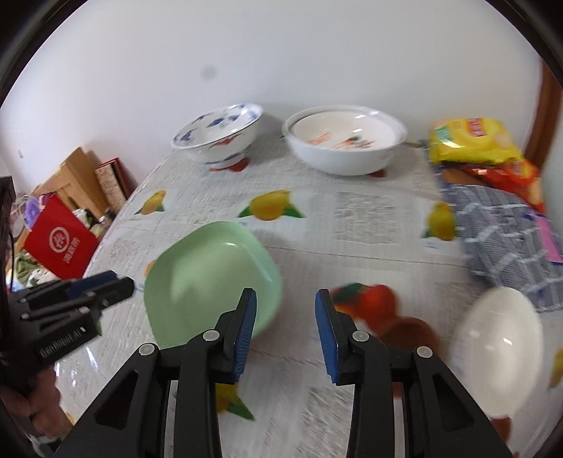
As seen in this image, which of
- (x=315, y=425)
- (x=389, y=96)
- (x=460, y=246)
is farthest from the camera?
(x=389, y=96)

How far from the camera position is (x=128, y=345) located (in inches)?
7.86

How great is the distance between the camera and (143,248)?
11.59 inches

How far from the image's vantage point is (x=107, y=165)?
546mm

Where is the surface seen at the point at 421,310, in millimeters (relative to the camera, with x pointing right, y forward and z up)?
(141, 186, -73)

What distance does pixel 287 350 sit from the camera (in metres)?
0.187

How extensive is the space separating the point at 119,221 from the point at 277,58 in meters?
0.460

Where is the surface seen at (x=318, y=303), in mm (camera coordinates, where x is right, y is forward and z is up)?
(16, 105, -32)

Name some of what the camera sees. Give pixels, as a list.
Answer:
- small white bowl [498, 349]

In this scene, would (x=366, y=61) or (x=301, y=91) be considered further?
(x=301, y=91)

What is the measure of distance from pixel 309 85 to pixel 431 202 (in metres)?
0.317

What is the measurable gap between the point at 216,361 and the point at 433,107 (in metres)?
0.521

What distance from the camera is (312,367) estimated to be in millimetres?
174

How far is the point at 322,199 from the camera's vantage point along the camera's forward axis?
29.3 cm

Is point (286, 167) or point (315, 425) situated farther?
point (286, 167)

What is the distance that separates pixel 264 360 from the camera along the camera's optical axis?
0.184 m

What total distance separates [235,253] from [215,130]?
330 mm

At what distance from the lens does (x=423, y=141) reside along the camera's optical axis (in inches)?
14.28
